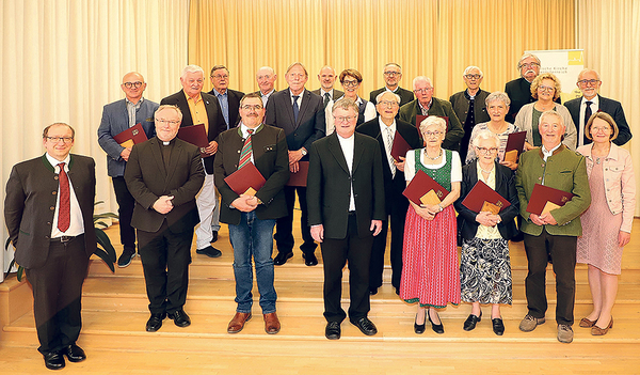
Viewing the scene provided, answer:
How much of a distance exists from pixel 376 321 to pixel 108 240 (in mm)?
2191

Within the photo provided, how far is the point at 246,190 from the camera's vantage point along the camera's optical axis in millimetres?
3115

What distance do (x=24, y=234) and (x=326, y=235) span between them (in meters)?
1.88

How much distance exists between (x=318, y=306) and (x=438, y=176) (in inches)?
54.0

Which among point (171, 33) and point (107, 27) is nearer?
point (107, 27)

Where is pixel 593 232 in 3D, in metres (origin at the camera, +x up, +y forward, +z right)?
(-0.31, 3.24, 1.87)

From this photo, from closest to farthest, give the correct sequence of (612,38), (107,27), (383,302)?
(383,302), (107,27), (612,38)

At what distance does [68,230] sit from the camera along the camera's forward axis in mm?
3014

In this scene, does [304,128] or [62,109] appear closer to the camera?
[304,128]

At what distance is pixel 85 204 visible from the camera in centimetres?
306

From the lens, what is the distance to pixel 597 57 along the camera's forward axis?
266 inches

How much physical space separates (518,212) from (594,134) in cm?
72

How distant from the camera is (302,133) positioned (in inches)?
148

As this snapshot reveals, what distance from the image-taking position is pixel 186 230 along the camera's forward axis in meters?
3.26

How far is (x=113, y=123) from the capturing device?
3.86 metres

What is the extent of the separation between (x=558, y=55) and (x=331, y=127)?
4.57 metres

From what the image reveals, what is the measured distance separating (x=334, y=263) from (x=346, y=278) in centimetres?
81

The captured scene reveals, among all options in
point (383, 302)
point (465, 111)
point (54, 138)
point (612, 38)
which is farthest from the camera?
point (612, 38)

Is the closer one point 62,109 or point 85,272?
point 85,272

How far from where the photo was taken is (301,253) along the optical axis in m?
4.36

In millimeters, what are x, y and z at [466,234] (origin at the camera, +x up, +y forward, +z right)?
(-317, 3191, 991)

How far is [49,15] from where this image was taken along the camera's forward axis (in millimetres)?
4152

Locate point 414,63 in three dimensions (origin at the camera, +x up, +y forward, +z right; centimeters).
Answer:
(195, 744, 149)
